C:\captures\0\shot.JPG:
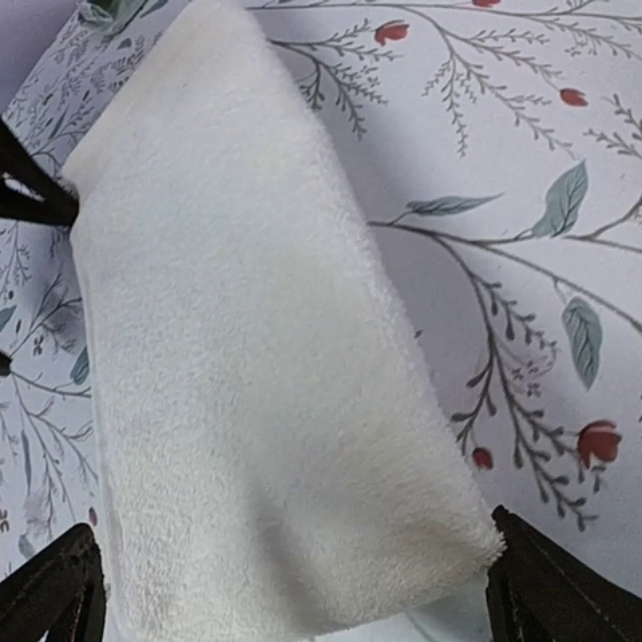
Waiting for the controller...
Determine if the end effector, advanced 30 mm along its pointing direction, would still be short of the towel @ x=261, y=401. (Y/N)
Y

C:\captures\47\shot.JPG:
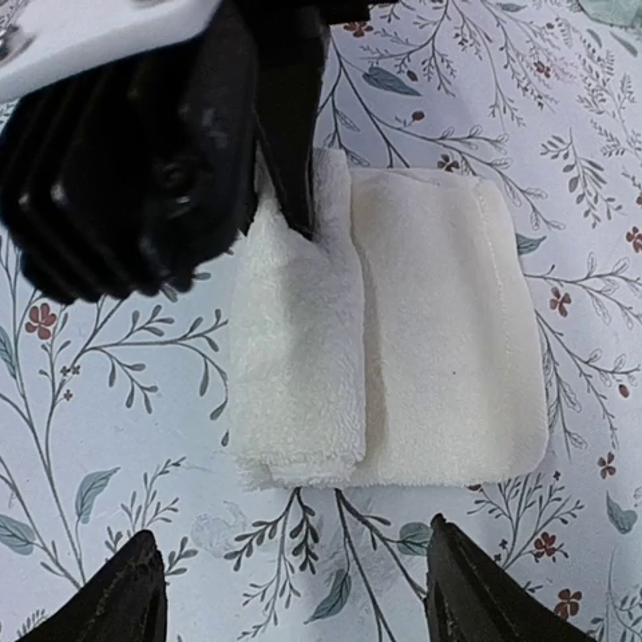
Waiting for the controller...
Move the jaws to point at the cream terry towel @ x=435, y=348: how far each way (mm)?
52 mm to the right / 8 mm up

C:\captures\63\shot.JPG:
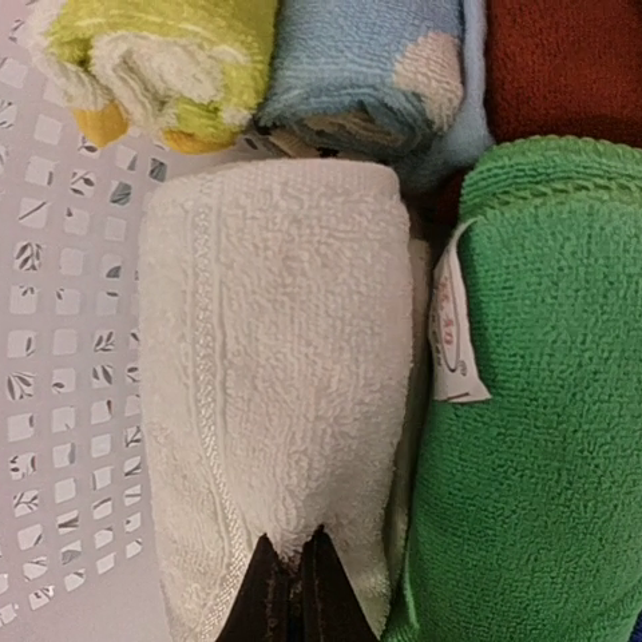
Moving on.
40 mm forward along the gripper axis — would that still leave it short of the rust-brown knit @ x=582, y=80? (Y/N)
N

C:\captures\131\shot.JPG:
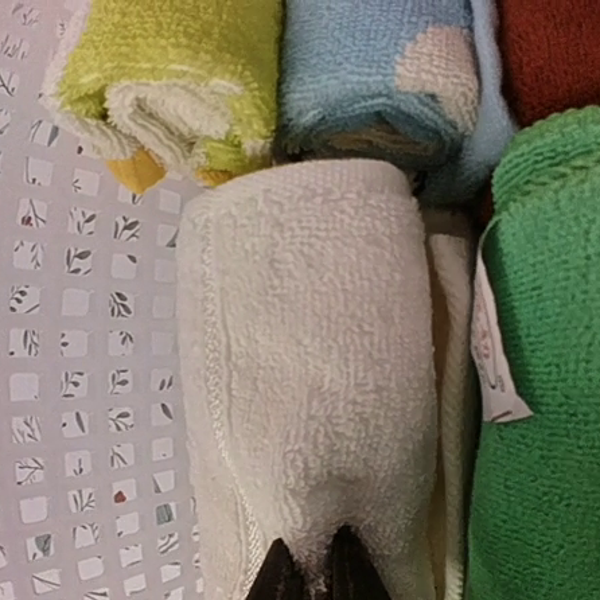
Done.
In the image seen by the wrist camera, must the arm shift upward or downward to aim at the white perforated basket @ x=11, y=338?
Up

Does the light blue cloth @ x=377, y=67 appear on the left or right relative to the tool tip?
Right

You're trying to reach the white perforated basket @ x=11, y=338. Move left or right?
Left

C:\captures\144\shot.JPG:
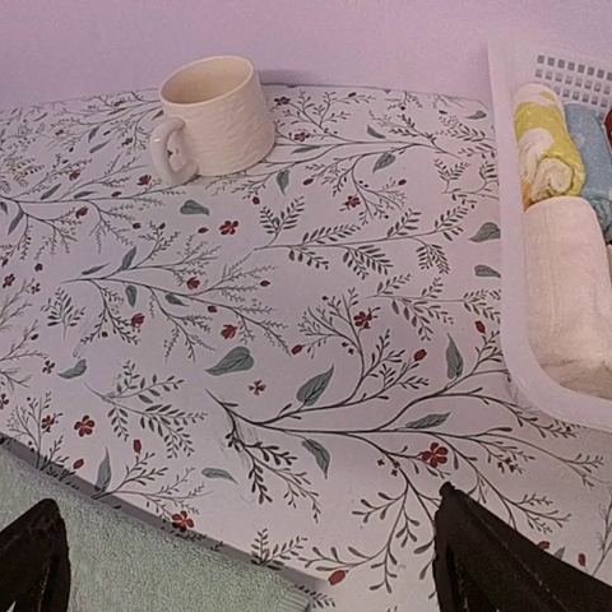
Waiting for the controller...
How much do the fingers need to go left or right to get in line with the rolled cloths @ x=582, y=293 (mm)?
196 mm to the right

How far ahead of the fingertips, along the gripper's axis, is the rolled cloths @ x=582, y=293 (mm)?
122 mm

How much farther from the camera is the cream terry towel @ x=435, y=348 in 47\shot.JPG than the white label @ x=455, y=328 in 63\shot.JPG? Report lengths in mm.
81 mm

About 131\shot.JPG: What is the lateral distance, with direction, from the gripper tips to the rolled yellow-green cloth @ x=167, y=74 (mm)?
27 mm to the left

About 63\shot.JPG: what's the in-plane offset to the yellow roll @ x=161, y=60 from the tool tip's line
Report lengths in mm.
28 mm to the left / 100 mm up

